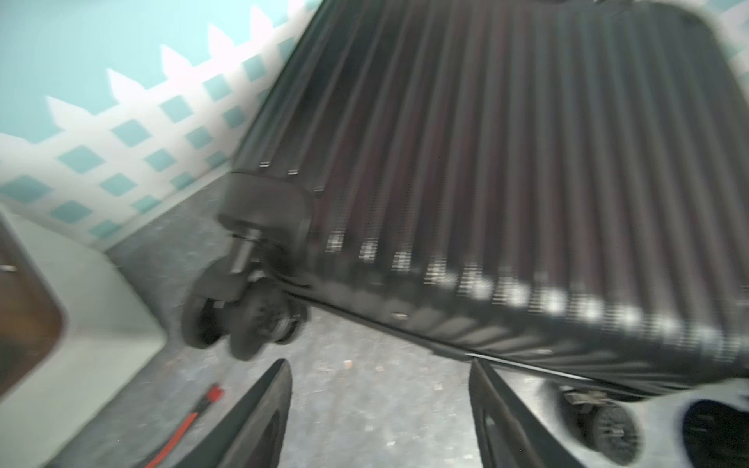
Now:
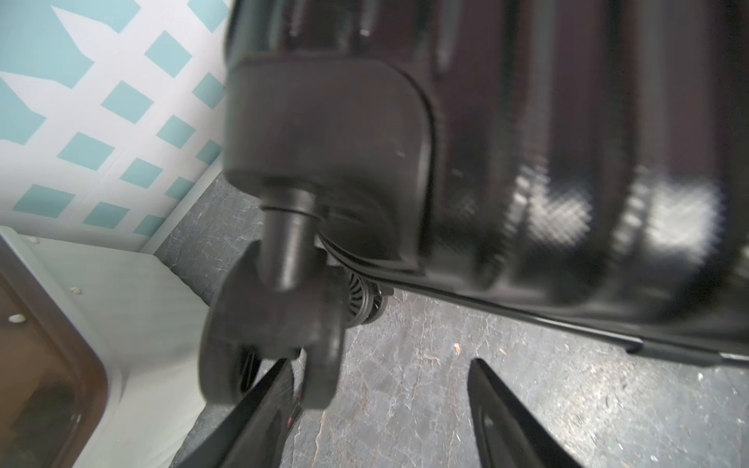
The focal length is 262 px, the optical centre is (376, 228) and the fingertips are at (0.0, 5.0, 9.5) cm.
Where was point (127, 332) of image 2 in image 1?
[82, 303]
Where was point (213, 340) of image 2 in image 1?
[194, 293]
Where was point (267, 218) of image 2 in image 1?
[233, 241]
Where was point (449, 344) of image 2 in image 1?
[342, 360]
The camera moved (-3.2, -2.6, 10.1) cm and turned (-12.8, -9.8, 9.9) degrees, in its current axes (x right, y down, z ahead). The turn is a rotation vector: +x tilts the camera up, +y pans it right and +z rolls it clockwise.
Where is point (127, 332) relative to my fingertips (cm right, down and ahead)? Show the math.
Same point in image 1: (82, 303)
Lens distortion: small
Without the rotation = (82, 303) rotated by (12.8, 9.8, -9.9) degrees = (187, 273)
Parallax in x = 187 - 127 = 60 px
Pixels from centre = 187 - 376 = -189 px
Depth = (focal length × move right - pixels from centre × move ahead) / parallax = (262 × (-3.2) - (-189) × 10.1) / 60 = (-838.4 - (-1908.9)) / 60 = 1070.5 / 60 = 17.8 cm
Right of the camera ≈ -17.0 cm
Down from the camera ≈ 6.7 cm
From the fingertips = (right, down, depth) - fingertips = (-17.0, 6.7, 17.8) - (0.0, 5.0, 9.5) = (-17.0, 1.7, 8.3) cm
Is that point where the fingertips would close? no
